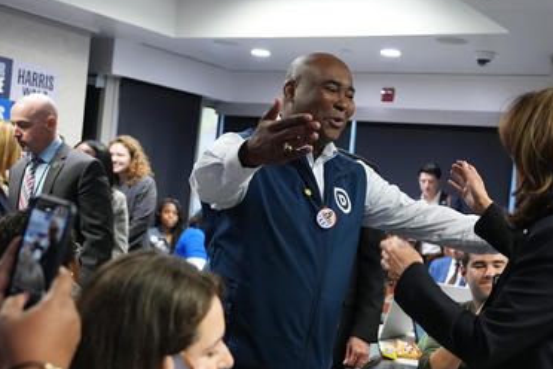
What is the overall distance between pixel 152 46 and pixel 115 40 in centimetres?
63

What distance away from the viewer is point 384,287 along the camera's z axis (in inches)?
129

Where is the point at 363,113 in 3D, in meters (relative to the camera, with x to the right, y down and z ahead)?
(1.05, -0.85, 9.63)

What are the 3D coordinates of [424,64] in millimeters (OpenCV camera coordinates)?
(1581, -1279, 8526)

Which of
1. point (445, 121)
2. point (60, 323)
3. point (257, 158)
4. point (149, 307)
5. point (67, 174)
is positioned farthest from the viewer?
point (445, 121)

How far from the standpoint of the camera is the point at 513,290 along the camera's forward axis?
156 cm

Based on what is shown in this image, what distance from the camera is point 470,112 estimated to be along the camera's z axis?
29.0 feet

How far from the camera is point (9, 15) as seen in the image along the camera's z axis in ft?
24.4

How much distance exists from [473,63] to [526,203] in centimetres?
675

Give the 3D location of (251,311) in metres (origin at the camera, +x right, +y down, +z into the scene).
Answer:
(-0.06, 0.33, 2.10)

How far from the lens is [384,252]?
5.93ft

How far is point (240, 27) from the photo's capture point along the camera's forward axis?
7773 mm

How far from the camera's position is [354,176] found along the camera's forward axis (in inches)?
91.9

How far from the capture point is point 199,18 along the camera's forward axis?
26.3ft

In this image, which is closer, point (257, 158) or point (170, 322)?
point (170, 322)

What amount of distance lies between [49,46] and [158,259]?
7.01 m

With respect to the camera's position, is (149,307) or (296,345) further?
(296,345)

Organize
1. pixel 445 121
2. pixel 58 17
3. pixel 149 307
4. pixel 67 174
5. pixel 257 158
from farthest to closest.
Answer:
pixel 445 121 → pixel 58 17 → pixel 67 174 → pixel 257 158 → pixel 149 307

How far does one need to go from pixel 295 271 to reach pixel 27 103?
1874 mm

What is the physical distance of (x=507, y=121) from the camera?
171 centimetres

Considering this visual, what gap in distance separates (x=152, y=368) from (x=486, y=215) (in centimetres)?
113

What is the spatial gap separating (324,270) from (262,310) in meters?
0.20

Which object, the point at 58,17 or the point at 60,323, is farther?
the point at 58,17
